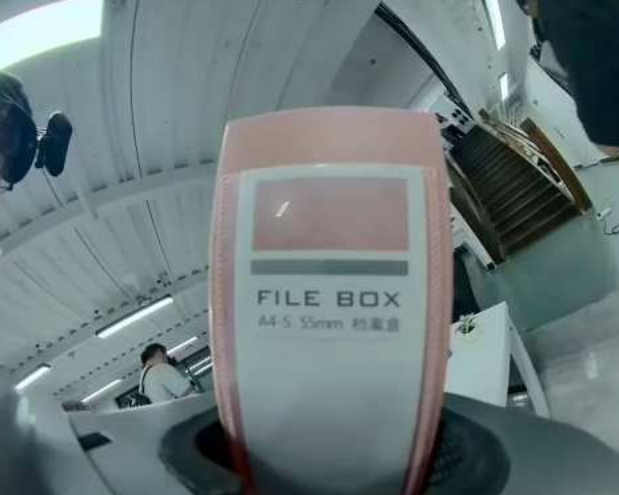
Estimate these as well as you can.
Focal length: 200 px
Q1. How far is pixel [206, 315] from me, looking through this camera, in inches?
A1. Roughly 171.3 in

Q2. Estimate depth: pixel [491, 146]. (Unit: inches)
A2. Roughly 121.4 in

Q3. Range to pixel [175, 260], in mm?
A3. Roughly 2409 mm

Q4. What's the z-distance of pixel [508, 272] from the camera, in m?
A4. Roughly 1.790 m

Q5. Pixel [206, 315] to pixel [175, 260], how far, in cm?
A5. Roughly 250.2 cm

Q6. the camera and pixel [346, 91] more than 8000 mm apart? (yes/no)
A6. No

